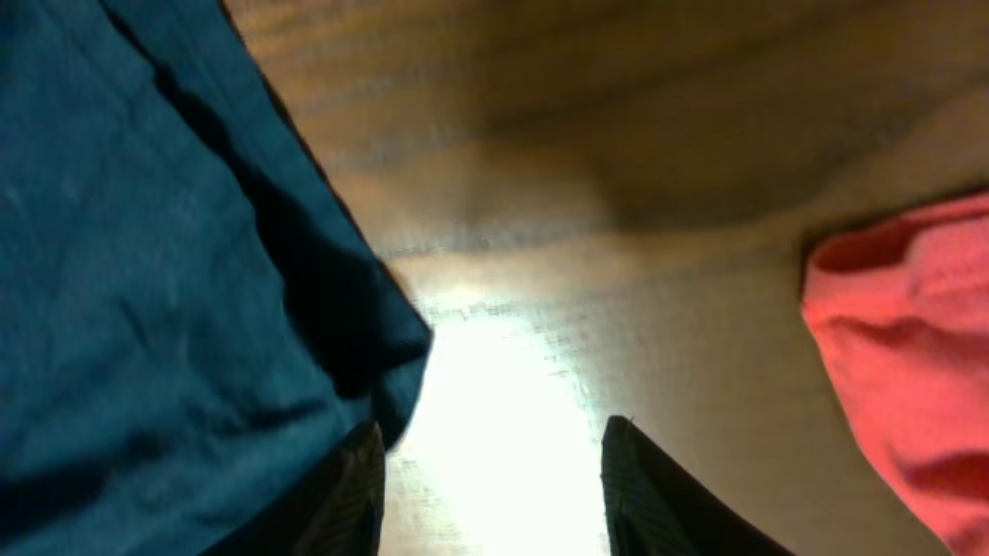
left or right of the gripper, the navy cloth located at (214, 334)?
left
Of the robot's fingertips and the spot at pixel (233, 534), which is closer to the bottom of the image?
the spot at pixel (233, 534)
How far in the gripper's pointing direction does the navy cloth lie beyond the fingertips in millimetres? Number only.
57
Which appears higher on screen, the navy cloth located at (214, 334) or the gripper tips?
the navy cloth located at (214, 334)
